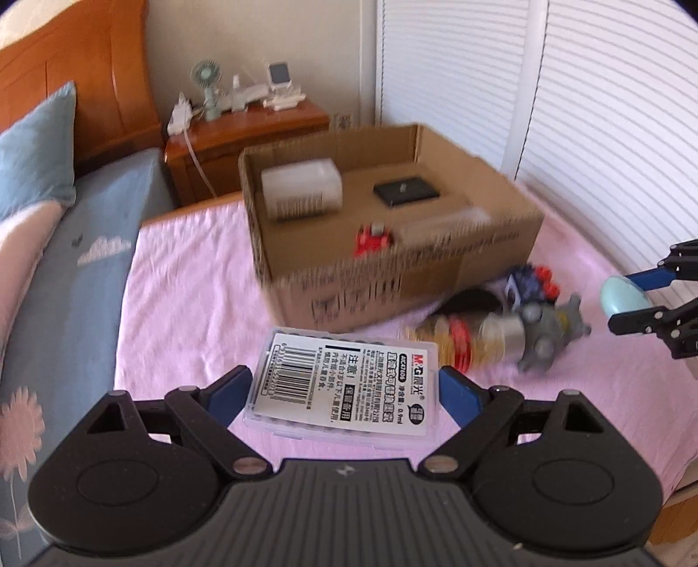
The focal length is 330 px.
What's the actual width across the white container at (301, 194)?
A) 150 millimetres
B) 269 millimetres
C) 83 millimetres
C

Quick one: depth of the white container at (301, 194)?
A) 1392 millimetres
B) 526 millimetres
C) 324 millimetres
D) 856 millimetres
C

how far the pink blanket at (183, 297) from the white container at (301, 194)
A) 159 millimetres
B) 77 millimetres
C) 37 millimetres
A

